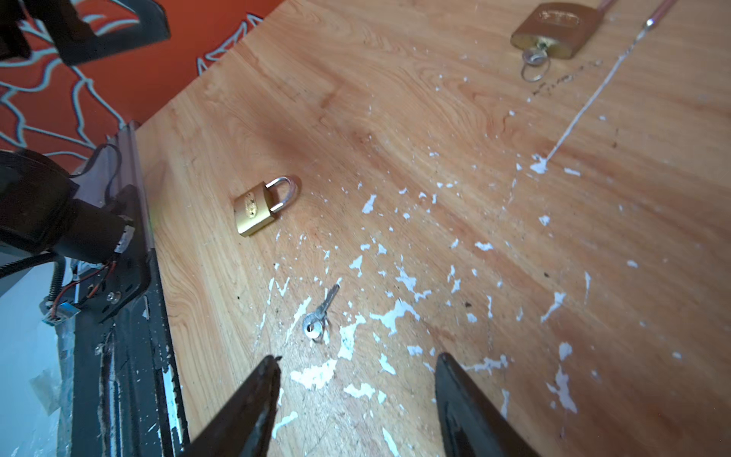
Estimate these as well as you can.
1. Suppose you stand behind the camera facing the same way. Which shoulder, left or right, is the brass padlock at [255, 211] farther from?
right
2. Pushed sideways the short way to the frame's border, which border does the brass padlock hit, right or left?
left
